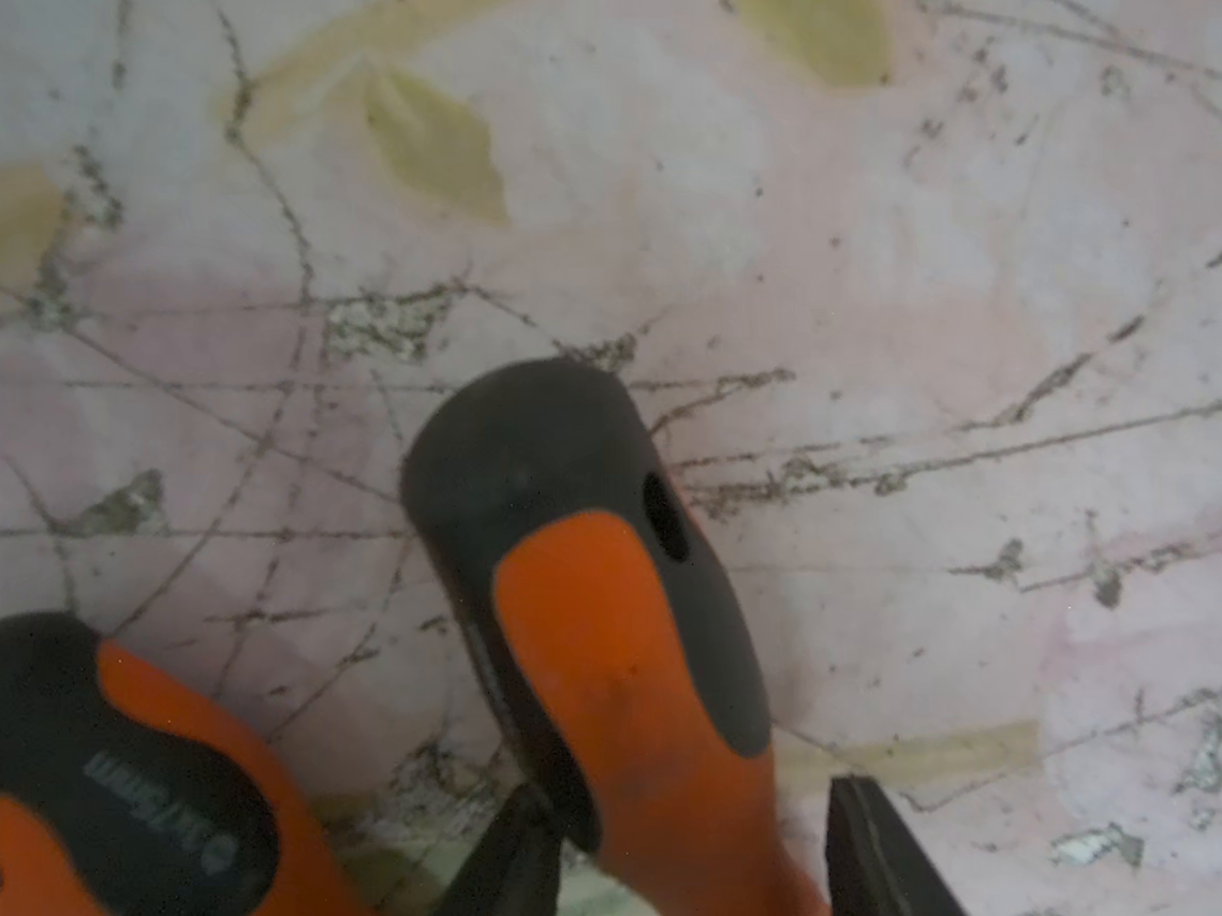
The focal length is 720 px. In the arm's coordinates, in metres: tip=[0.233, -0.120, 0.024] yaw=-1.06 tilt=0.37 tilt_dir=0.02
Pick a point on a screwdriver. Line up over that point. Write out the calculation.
Screwdriver: pixel (589, 589)
Spot straight below the gripper: (693, 822)
Gap right in the image ≈ -0.014 m
Gap up in the image ≈ 0.039 m
Image right, in the arm's axes = (cos(yaw), sin(yaw)) = (cos(-1.06), sin(-1.06)) = (0.489, -0.872)
Image up, in the arm's axes = (-sin(yaw), cos(yaw)) = (0.872, 0.489)
Move = gap right * image right + gap up * image up = -0.014 * (0.489, -0.872) + 0.039 * (0.872, 0.489) = (0.027, 0.031) m
Target = tip + move = (0.233, -0.120) + (0.027, 0.031) = (0.260, -0.089) m
Distance to move = sqrt(0.027^2 + 0.031^2) = 0.041 m
Lined up already (within 0.02 m)? 0.041 >= 0.02, so no
